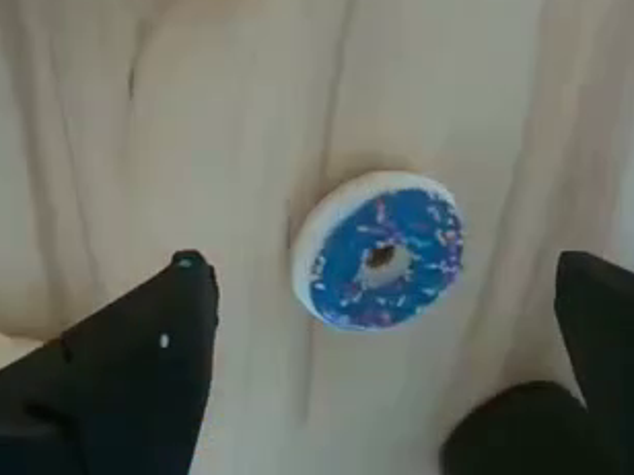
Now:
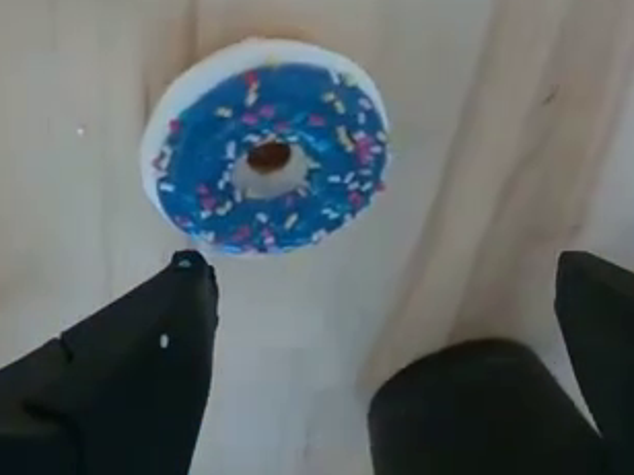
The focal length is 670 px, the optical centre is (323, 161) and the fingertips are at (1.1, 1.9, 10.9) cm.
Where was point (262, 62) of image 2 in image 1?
[383, 189]
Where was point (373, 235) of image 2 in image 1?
[450, 305]
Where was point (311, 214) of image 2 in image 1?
[414, 294]
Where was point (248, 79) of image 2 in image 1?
[377, 202]
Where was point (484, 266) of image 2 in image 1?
[524, 322]
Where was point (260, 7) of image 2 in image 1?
[371, 149]
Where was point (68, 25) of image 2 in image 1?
[243, 180]
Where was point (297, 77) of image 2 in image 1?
[408, 197]
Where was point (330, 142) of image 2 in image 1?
[432, 240]
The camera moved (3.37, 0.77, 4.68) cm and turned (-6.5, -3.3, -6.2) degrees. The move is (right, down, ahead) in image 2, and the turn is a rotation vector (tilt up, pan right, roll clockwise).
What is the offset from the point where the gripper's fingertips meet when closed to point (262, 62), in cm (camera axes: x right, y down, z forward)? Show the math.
In image 1: (383, 189)
Lens distortion: small
With the camera's turn undone = (383, 189) rotated by (6.5, 3.3, 6.2) degrees = (423, 121)
Parallax in x = 423 - 262 = 161 px
Pixels from centre = 423 - 323 = 100 px
Depth = (focal length · move right - pixels from centre · move ahead) / parallax = (670 · 3.37 - 100 · 4.68) / 161 = (2257.9 - 468) / 161 = 1789.9 / 161 = 11.1 cm
Right of the camera = (x - centre x) · depth / focal length = (262 - 323) · 11.1 / 670 = -1.0 cm
Down from the camera = (y - centre y) · depth / focal length = (62 - 161) · 11.1 / 670 = -1.6 cm
From the fingertips = (right, down, depth) - fingertips = (-1.0, -1.6, 11.1) - (1.1, 1.9, 10.9) = (-2.1, -3.5, 0.2) cm
Between the fingers? no
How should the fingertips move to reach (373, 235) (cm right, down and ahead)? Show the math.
In image 1: (450, 305)
Lens distortion: small
With the camera's turn undone = (450, 305) rotated by (6.5, 3.3, 6.2) degrees = (475, 243)
Parallax in x = 475 - 373 = 102 px
Pixels from centre = 475 - 323 = 152 px
Depth = (focal length · move right - pixels from centre · move ahead) / parallax = (670 · 3.37 - 152 · 4.68) / 102 = (2257.9 - 711.36) / 102 = 1546.54 / 102 = 15.2 cm
Right of the camera = (x - centre x) · depth / focal length = (373 - 323) · 15.2 / 670 = 1.1 cm
Down from the camera = (y - centre y) · depth / focal length = (235 - 161) · 15.2 / 670 = 1.7 cm
From the fingertips = (right, down, depth) - fingertips = (1.1, 1.7, 15.2) - (1.1, 1.9, 10.9) = (0.0, -0.2, 4.3) cm
Between the fingers? no
